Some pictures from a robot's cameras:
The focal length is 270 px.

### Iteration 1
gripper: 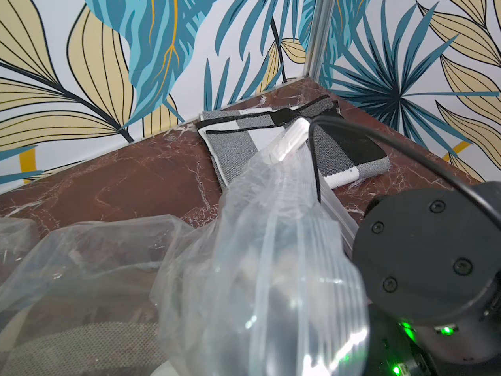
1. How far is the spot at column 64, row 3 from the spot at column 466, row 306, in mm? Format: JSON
{"estimate_mm": 510}
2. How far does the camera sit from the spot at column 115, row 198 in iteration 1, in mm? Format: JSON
{"estimate_mm": 434}
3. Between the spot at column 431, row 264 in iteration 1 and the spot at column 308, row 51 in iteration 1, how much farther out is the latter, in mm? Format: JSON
{"estimate_mm": 647}

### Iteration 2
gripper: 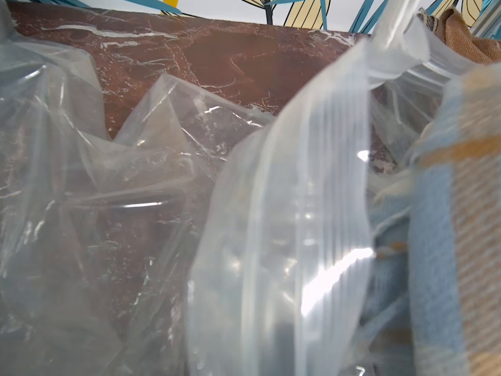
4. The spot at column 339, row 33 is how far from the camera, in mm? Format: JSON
{"estimate_mm": 436}
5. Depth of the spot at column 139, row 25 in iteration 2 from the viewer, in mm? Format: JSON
{"estimate_mm": 335}
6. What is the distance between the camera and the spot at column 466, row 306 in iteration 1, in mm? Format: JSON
{"estimate_mm": 84}
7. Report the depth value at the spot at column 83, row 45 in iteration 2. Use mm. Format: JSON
{"estimate_mm": 298}
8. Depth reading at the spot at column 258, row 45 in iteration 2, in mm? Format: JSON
{"estimate_mm": 365}
